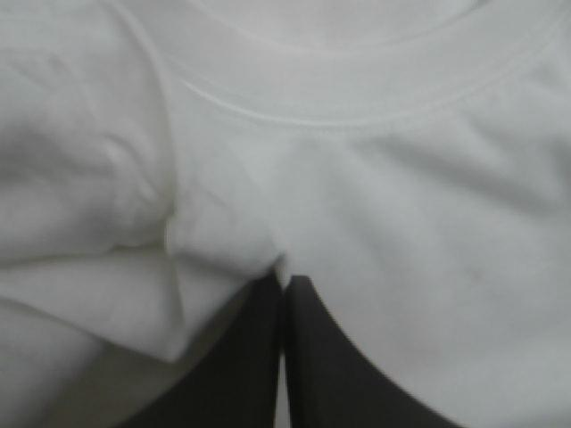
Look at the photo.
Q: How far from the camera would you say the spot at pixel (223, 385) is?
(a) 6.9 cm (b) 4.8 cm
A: (a)
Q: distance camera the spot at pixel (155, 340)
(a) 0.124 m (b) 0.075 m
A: (a)
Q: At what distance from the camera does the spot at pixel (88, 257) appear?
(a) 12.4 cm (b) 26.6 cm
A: (a)
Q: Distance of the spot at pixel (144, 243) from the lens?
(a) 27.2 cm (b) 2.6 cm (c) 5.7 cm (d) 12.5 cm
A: (d)
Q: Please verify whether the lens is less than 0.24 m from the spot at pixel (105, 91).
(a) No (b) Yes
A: (b)
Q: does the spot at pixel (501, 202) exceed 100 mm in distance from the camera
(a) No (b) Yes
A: (b)
